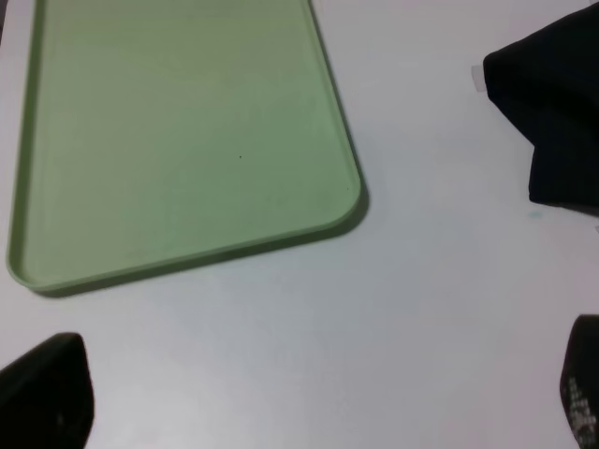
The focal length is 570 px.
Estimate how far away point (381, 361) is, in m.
0.354
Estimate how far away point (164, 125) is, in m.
0.468
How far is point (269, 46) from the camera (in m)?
0.504
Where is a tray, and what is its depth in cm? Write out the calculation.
Pixel: (183, 137)
Edges: (21, 145), (350, 145)
Apparent size = 350 − 21 = 329 px
True size ≈ 26.5 cm
Depth = focal length × true size / apparent size = 570 × 26.5 / 329 = 45.9 cm
